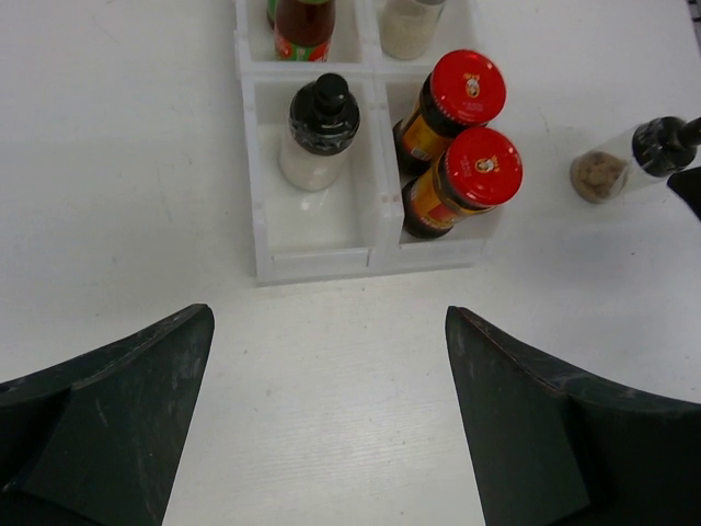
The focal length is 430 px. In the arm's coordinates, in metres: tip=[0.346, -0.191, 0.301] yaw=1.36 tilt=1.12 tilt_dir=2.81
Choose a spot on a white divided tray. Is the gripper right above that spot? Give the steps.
White divided tray: pixel (340, 230)
Where the gripper would land: (268, 345)
Error right in the image ≈ 0.068 m
Error up in the image ≈ 0.118 m
Image right, in the arm's axes = (cos(yaw), sin(yaw)) = (cos(1.36), sin(1.36)) = (0.209, 0.978)
Image up, in the arm's axes = (-sin(yaw), cos(yaw)) = (-0.978, 0.209)
Move = error right × image right + error up × image up = 0.068 × (0.209, 0.978) + 0.118 × (-0.978, 0.209) = (-0.101, 0.091) m
Target = tip + move = (0.346, -0.191) + (-0.101, 0.091) = (0.245, -0.100) m
Distance to move = √((-0.101)² + 0.091²) = 0.136 m
Lined up (within 0.02 m)? 0.136 ≥ 0.02, so no
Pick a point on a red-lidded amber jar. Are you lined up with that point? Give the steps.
Red-lidded amber jar: pixel (478, 174)
Where the gripper would land: (268, 345)
Error right in the image ≈ 0.146 m
Error up in the image ≈ 0.127 m
Image right, in the arm's axes = (cos(yaw), sin(yaw)) = (cos(1.36), sin(1.36)) = (0.209, 0.978)
Image up, in the arm's axes = (-sin(yaw), cos(yaw)) = (-0.978, 0.209)
Move = error right × image right + error up × image up = 0.146 × (0.209, 0.978) + 0.127 × (-0.978, 0.209) = (-0.094, 0.169) m
Target = tip + move = (0.346, -0.191) + (-0.094, 0.169) = (0.252, -0.022) m
Distance to move = √((-0.094)² + 0.169²) = 0.193 m
Lined up (within 0.02 m)? 0.193 ≥ 0.02, so no
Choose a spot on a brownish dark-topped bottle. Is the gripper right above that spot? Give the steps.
Brownish dark-topped bottle: pixel (305, 22)
Where the gripper would land: (268, 345)
Error right in the image ≈ 0.009 m
Error up in the image ≈ 0.260 m
Image right, in the arm's axes = (cos(yaw), sin(yaw)) = (cos(1.36), sin(1.36)) = (0.209, 0.978)
Image up, in the arm's axes = (-sin(yaw), cos(yaw)) = (-0.978, 0.209)
Move = error right × image right + error up × image up = 0.009 × (0.209, 0.978) + 0.260 × (-0.978, 0.209) = (-0.252, 0.063) m
Target = tip + move = (0.346, -0.191) + (-0.252, 0.063) = (0.094, -0.128) m
Distance to move = √((-0.252)² + 0.063²) = 0.260 m
Lined up (within 0.02 m)? 0.260 ≥ 0.02, so no
